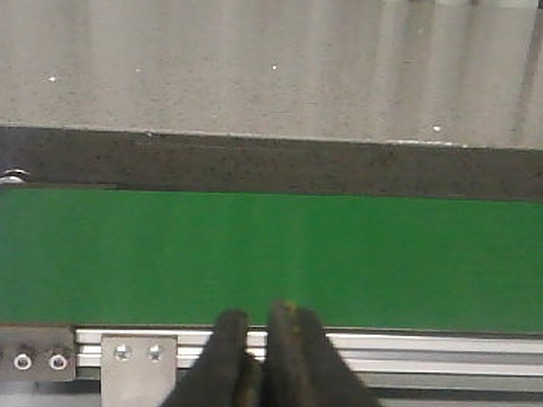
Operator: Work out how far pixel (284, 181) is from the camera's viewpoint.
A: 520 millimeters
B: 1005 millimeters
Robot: A
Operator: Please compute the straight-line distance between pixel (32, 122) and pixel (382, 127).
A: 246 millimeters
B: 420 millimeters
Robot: A
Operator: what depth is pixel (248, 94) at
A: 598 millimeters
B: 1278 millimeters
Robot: A
